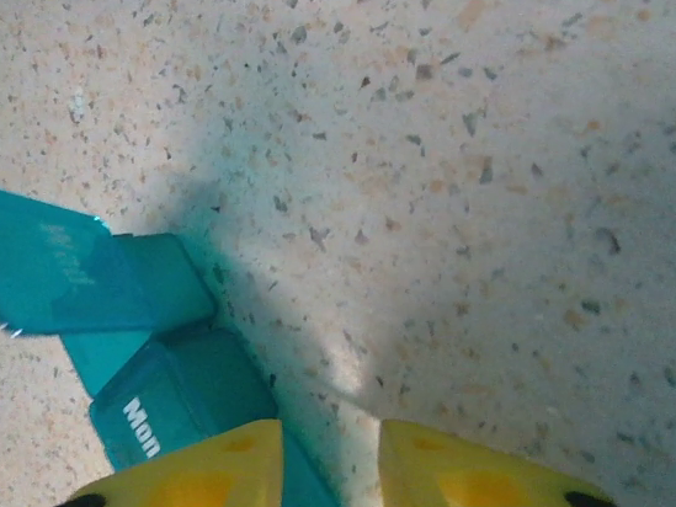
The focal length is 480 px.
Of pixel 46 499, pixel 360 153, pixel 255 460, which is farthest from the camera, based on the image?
pixel 46 499

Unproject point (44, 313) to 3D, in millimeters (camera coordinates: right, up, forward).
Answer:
(-53, -11, 84)

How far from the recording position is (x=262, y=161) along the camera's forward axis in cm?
10.8

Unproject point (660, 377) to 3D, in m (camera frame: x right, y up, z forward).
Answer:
(0.049, -0.019, 0.074)

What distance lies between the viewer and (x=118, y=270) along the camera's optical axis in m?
0.10

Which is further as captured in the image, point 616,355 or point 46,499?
point 46,499

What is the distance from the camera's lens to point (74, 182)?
5.84 inches

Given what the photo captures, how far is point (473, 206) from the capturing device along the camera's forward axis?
0.279ft

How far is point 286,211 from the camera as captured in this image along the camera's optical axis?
10.6 centimetres

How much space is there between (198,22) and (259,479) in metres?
0.10

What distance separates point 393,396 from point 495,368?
0.02 meters

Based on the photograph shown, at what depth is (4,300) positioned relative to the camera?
0.260 feet

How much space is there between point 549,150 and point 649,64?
1.7cm

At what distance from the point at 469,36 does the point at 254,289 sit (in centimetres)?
7.0

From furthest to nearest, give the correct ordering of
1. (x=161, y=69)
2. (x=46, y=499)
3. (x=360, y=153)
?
(x=46, y=499), (x=161, y=69), (x=360, y=153)

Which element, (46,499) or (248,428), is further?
(46,499)

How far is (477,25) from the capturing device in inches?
3.19

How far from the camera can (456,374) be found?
0.297ft

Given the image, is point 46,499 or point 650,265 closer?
point 650,265

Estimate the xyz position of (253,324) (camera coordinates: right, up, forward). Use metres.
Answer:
(-0.021, -0.017, 0.116)

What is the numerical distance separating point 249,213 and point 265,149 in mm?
15

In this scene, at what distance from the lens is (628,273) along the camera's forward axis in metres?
0.07

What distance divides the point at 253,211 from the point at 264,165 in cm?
1.1
